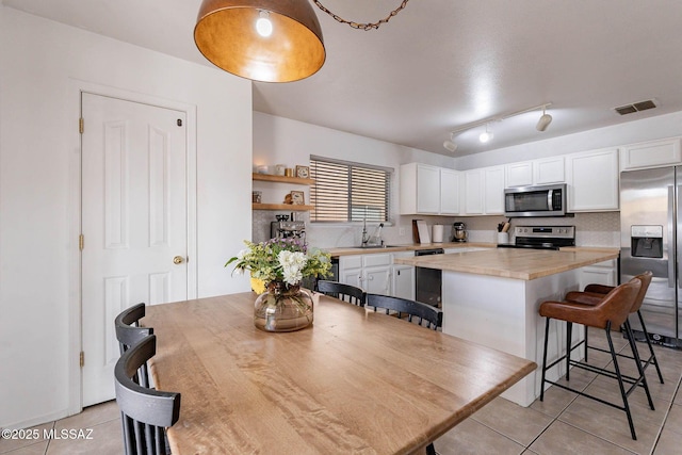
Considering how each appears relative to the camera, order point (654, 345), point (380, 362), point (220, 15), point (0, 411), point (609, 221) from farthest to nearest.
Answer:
point (609, 221) > point (654, 345) > point (0, 411) > point (220, 15) > point (380, 362)

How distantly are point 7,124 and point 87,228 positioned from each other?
2.44 feet

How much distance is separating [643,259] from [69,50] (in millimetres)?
5479

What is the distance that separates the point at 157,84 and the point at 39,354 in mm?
2013

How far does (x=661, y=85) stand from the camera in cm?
291

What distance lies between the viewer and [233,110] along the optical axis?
275cm

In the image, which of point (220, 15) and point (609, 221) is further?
point (609, 221)

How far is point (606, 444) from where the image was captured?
5.85 feet

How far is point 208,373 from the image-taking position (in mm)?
926

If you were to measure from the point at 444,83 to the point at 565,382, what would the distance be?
8.94 ft

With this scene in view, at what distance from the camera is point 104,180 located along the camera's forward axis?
2.22 metres

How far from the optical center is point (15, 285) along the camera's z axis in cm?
193

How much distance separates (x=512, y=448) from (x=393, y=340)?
1.27 metres

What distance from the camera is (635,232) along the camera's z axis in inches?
136

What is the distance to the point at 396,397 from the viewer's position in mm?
785

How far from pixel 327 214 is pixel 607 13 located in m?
3.25

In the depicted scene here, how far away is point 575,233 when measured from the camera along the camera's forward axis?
14.7 feet

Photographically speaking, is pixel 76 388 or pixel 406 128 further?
pixel 406 128

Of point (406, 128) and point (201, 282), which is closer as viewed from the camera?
point (201, 282)

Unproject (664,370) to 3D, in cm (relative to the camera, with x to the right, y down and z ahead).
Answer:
(279, 123, 270)

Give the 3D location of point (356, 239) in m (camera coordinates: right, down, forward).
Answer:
(0.23, 0.17, 4.64)

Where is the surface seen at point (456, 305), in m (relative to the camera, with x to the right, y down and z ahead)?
(0.95, 0.64, 2.58)

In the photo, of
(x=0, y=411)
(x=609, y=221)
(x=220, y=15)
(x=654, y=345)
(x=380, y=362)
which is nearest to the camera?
(x=380, y=362)
